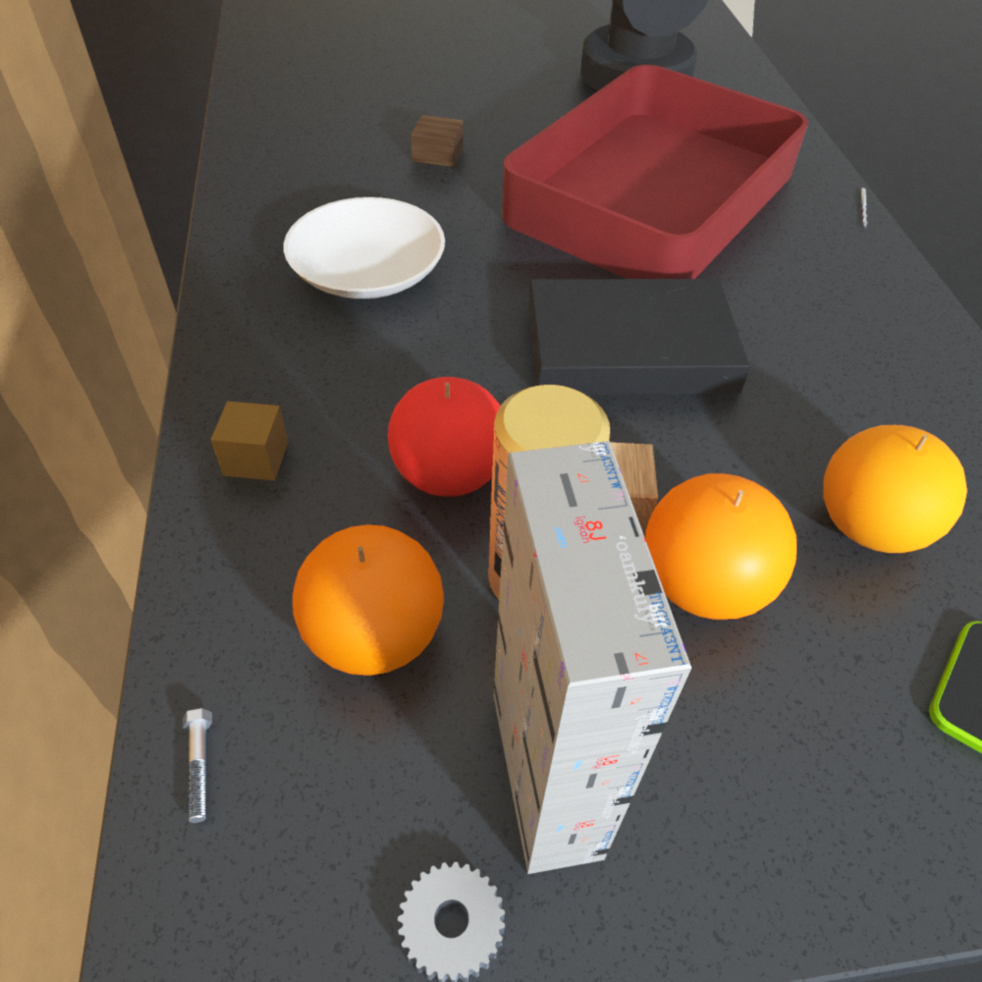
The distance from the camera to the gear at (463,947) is 350 millimetres.
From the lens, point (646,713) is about 256 millimetres away.
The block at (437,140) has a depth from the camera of 747 millimetres.
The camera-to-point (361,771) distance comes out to 409 millimetres.
